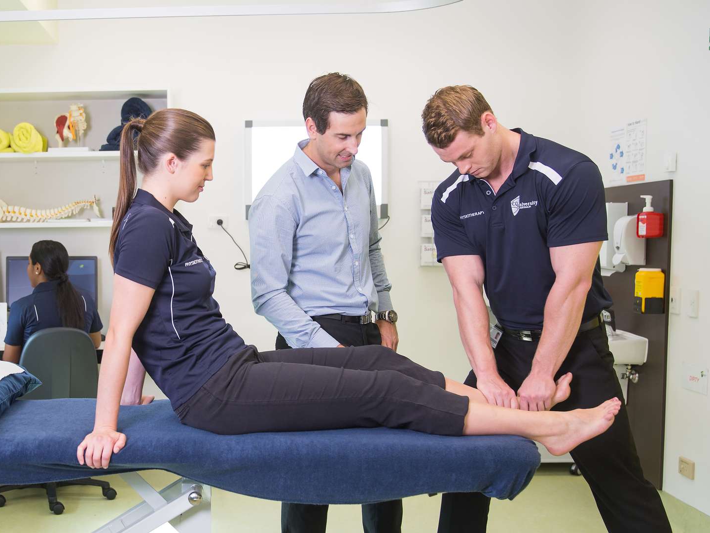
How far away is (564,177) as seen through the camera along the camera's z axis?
1.53 metres

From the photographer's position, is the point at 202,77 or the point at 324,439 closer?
the point at 324,439

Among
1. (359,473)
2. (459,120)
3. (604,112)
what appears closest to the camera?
(359,473)

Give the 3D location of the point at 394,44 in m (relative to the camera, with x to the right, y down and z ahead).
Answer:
(0.21, -1.19, 3.39)

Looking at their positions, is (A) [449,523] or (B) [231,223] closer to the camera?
(A) [449,523]

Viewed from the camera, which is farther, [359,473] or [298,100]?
[298,100]

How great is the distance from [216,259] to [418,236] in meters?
1.10

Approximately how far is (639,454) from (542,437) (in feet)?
6.17

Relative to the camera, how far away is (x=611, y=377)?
5.33ft

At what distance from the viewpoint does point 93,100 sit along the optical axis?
328cm

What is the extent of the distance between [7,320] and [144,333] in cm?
215

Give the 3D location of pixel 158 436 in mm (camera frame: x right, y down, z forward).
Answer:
(-410, 353, 1286)

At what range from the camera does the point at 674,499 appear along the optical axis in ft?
8.80

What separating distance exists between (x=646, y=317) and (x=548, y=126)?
1.21 meters

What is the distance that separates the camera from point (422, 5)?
1837 mm

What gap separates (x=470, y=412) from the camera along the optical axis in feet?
4.38

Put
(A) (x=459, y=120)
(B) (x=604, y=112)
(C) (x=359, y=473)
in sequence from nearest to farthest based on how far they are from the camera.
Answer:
(C) (x=359, y=473), (A) (x=459, y=120), (B) (x=604, y=112)

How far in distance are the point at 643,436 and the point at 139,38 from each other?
312 cm

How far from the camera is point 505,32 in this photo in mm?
3437

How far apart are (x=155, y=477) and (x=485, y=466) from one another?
229 centimetres

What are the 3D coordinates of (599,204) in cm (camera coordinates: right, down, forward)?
(58, -15, 153)

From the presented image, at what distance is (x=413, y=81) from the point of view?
11.1 feet

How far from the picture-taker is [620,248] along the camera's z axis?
2.76 metres
